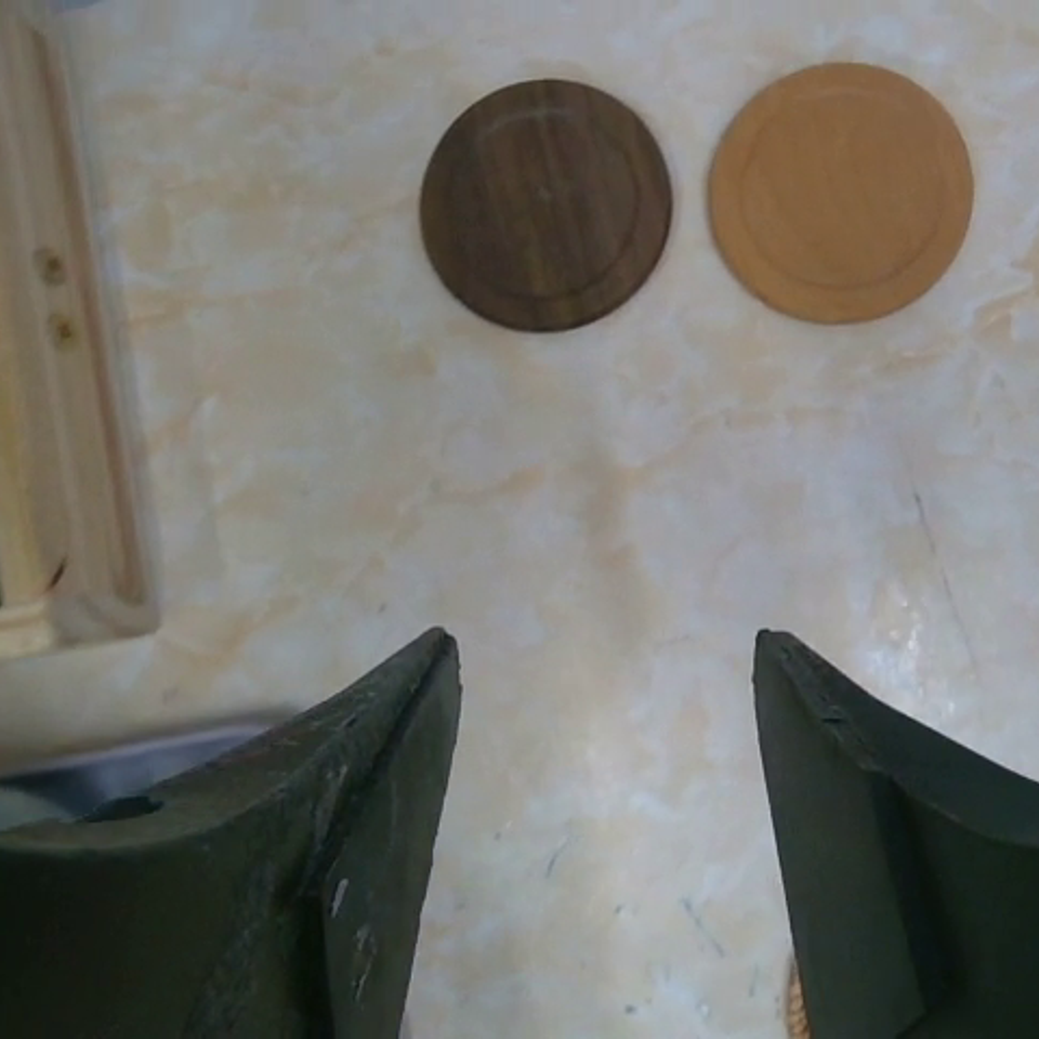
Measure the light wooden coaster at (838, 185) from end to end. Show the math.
Actual size ~ 8.9 cm
Opposite edges: (711, 192), (972, 192)
Size in pixels = 972 - 711 = 261 px
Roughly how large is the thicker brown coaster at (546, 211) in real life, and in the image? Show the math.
Actual size ~ 8.9 cm
Opposite edges: (545, 81), (545, 330)
Size in pixels = 330 - 81 = 249 px
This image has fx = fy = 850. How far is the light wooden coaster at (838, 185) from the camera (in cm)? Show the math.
Distance from the camera = focal length * actual size / size in pixels = 850 * 8.9 / 261 = 29.0 cm
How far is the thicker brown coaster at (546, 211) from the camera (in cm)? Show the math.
Distance from the camera = focal length * actual size / size in pixels = 850 * 8.9 / 249 = 30.4 cm
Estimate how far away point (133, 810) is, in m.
0.072
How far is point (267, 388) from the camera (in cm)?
30.9
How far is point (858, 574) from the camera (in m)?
0.292
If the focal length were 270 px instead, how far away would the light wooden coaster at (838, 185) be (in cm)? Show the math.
Distance from the camera = focal length * actual size / size in pixels = 270 * 8.9 / 261 = 9.2 cm
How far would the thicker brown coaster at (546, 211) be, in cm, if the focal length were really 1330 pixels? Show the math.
Distance from the camera = focal length * actual size / size in pixels = 1330 * 8.9 / 249 = 47.5 cm
